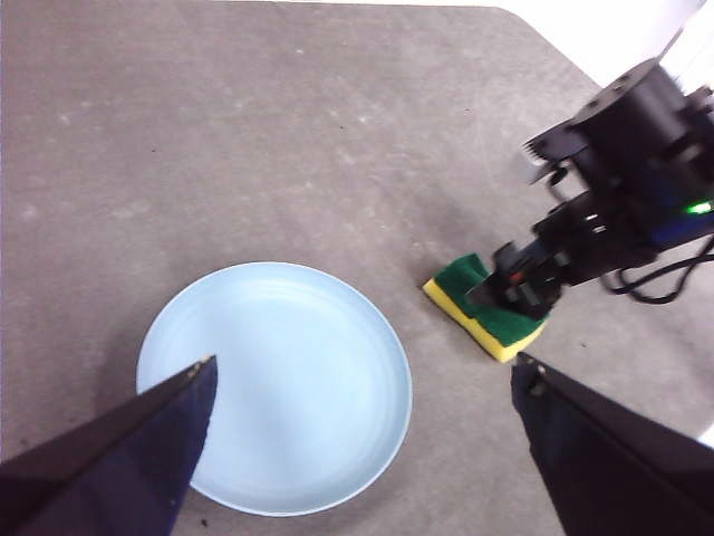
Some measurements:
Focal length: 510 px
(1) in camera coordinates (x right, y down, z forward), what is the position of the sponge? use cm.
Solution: (12.7, 5.8, 46.5)
